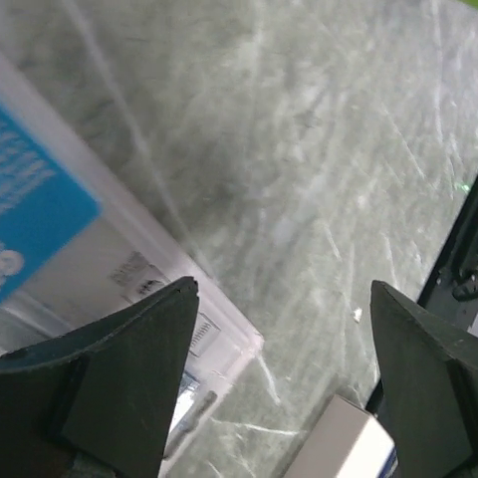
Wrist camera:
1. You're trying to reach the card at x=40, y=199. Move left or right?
left
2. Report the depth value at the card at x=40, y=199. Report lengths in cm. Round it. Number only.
11
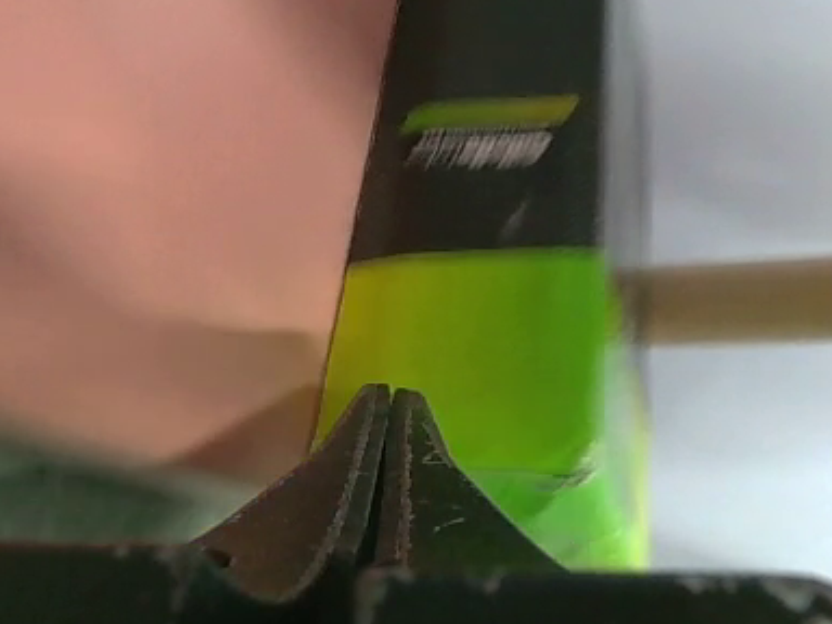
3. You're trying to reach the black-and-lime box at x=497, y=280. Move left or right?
right
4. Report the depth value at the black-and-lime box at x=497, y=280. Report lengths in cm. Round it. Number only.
18
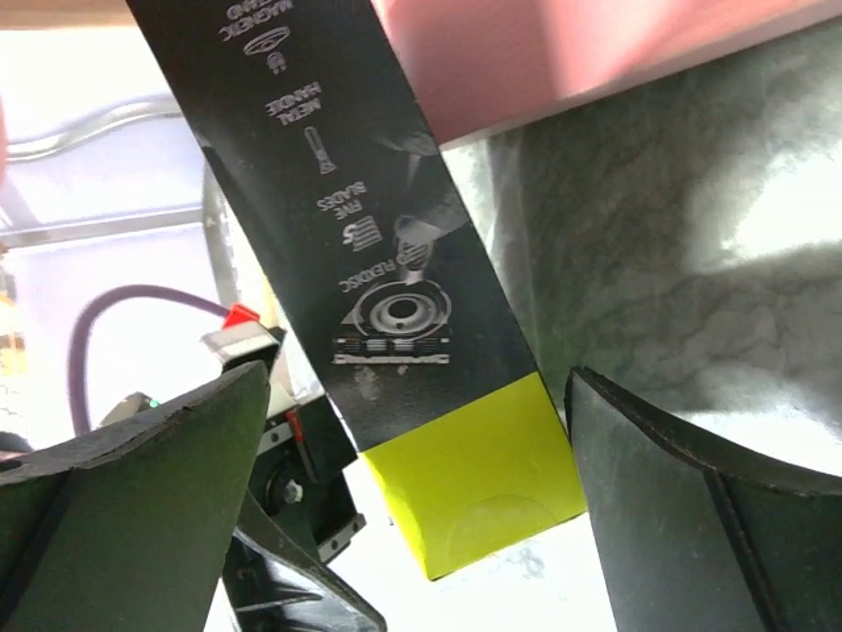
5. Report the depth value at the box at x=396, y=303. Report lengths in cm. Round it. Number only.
14
